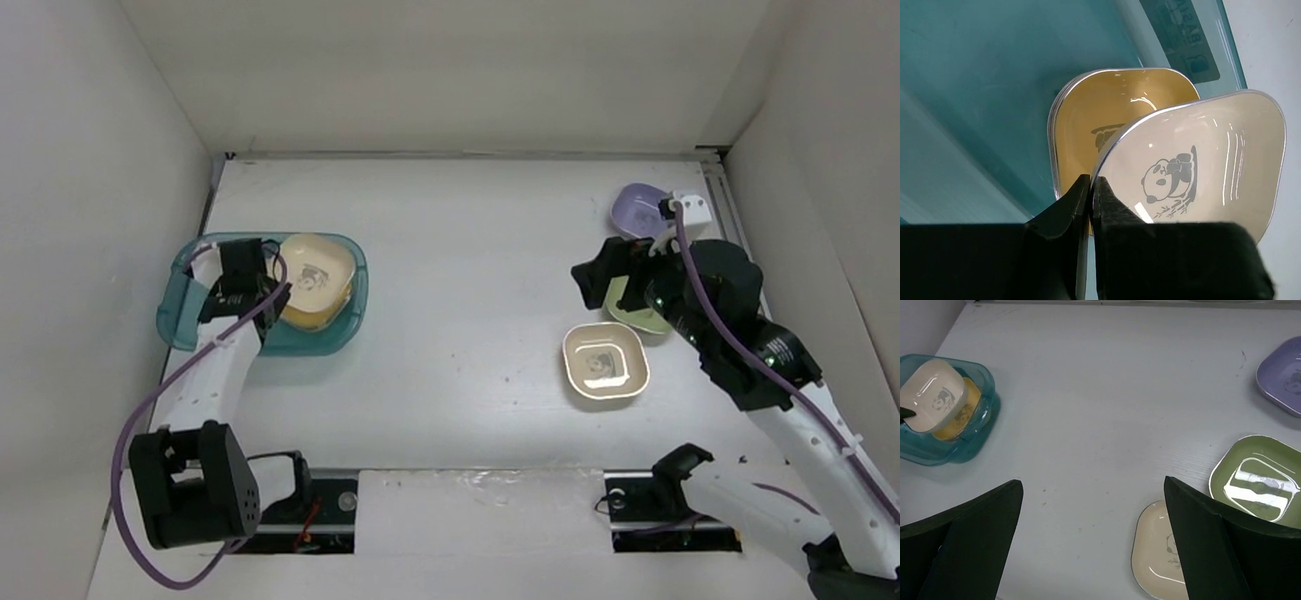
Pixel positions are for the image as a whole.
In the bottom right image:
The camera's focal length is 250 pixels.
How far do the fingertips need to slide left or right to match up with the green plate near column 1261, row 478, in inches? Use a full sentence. The lateral move that lines the hand up with the green plate near column 1261, row 478 is 10.4 inches right.
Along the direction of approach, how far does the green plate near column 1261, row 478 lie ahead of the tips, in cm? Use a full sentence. Along the tool axis, the green plate near column 1261, row 478 sits beyond the tool tip by 14.0 centimeters.
